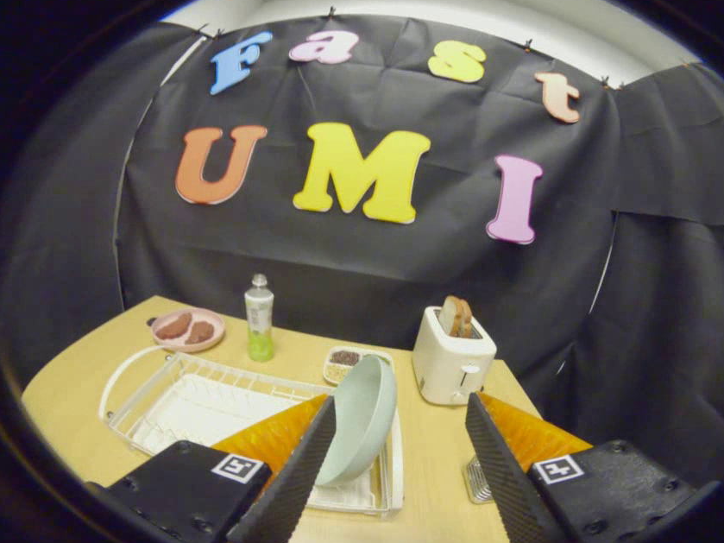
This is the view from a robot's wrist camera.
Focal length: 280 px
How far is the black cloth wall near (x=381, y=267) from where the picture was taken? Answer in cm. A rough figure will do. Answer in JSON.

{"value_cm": 79}

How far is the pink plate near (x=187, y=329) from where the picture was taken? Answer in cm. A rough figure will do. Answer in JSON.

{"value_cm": 62}

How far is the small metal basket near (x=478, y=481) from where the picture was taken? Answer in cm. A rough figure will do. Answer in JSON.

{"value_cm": 25}

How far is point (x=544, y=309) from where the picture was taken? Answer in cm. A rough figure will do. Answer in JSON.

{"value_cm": 77}

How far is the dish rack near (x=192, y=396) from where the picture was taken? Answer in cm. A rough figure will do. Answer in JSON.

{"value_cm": 38}

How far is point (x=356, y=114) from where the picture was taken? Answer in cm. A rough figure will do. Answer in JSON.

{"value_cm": 72}

